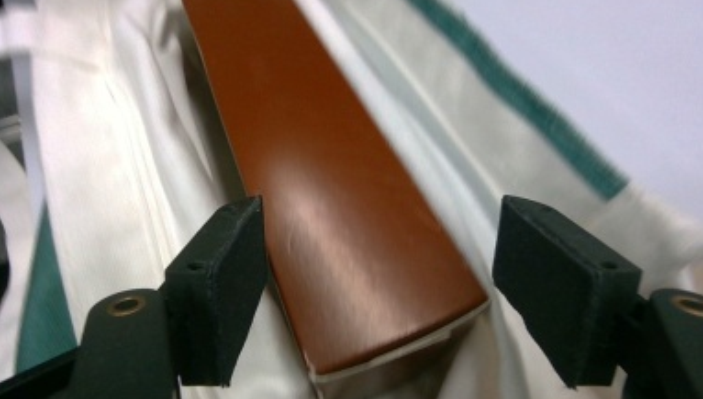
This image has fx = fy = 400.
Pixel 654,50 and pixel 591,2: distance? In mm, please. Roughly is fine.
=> about 58 mm
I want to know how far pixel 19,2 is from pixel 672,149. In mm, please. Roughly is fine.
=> about 402 mm
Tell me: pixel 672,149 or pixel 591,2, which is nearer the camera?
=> pixel 672,149
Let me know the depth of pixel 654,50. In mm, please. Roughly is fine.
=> about 250 mm
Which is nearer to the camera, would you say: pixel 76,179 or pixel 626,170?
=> pixel 76,179
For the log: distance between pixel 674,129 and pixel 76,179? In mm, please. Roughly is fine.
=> about 278 mm
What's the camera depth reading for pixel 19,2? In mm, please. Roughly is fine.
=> about 261 mm
